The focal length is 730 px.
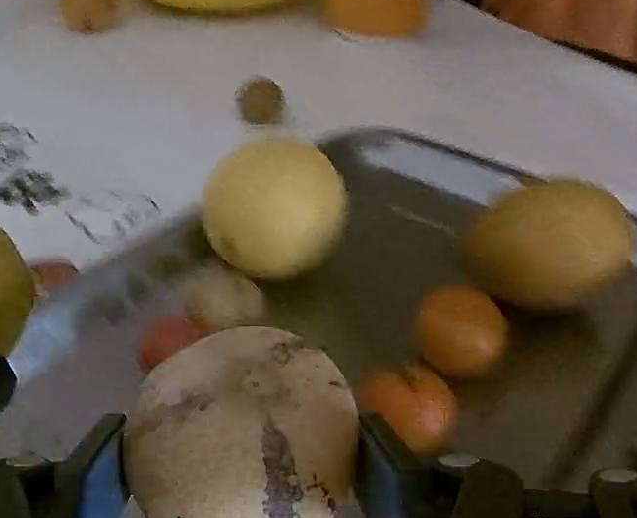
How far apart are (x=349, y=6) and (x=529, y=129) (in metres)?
0.171

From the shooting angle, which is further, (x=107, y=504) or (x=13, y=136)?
(x=13, y=136)

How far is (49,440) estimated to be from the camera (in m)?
0.228

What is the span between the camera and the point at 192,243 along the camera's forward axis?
0.311 m

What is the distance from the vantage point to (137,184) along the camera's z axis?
1.187 feet

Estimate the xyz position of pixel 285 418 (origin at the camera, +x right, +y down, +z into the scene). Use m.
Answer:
(-0.005, 0.026, 0.120)

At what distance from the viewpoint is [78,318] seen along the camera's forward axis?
0.886ft

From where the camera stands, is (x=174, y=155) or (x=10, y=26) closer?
(x=174, y=155)

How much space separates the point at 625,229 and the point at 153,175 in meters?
0.228

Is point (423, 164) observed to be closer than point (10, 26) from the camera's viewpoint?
Yes

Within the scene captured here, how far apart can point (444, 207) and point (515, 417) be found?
0.441 ft

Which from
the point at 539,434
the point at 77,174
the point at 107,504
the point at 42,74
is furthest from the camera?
the point at 42,74

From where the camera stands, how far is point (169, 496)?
0.117m

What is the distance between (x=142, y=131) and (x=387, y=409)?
0.250 m

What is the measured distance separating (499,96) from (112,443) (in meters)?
0.418

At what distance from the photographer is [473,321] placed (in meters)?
0.254

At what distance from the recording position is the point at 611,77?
0.539 m

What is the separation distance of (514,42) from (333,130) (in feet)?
0.775

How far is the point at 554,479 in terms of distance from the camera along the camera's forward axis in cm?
22.5

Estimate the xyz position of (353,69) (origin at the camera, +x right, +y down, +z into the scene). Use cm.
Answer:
(2.5, -13.0, 49.7)

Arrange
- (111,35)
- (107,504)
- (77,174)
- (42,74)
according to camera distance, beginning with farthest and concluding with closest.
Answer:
1. (111,35)
2. (42,74)
3. (77,174)
4. (107,504)

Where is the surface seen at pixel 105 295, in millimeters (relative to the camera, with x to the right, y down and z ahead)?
(-83, 14, 280)

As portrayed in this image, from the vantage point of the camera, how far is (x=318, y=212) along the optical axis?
0.928ft
